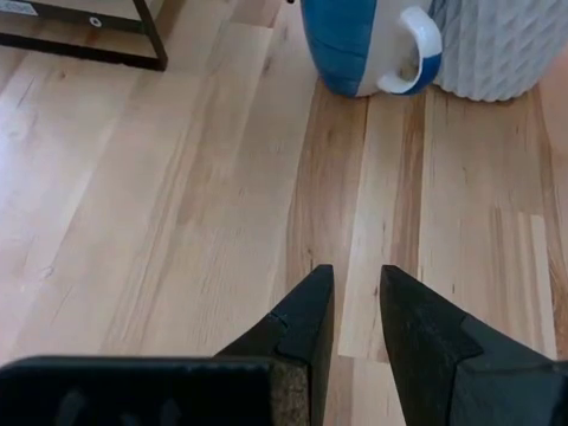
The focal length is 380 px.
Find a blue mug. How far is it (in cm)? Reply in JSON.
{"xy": [367, 34], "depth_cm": 21.8}
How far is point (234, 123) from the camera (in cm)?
28.0
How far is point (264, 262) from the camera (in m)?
0.239
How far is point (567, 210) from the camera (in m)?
0.272
